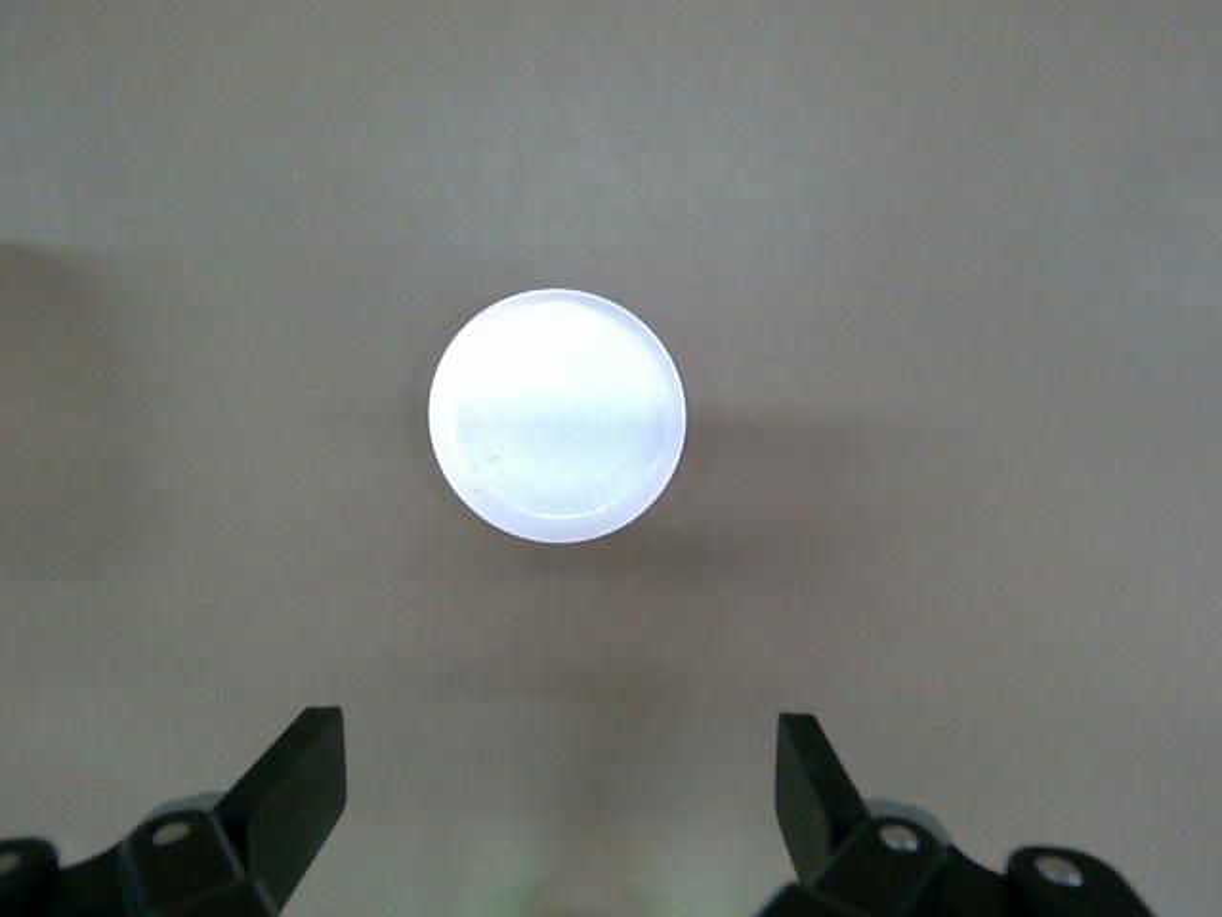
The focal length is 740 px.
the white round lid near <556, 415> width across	18.5 cm
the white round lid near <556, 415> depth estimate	54.7 cm
